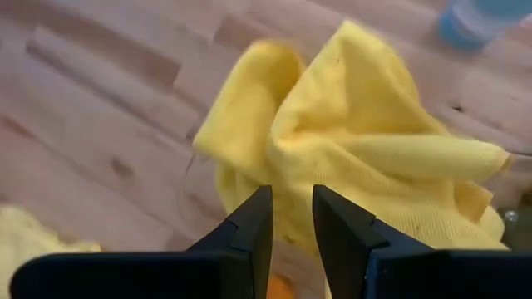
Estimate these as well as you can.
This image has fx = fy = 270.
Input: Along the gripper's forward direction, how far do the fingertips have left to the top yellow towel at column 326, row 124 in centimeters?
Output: Approx. 9.2 centimetres
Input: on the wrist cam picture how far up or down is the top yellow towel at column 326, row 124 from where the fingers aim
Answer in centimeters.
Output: Up by 0.5 centimetres
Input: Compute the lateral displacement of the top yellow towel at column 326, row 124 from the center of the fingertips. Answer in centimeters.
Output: Right by 2.9 centimetres
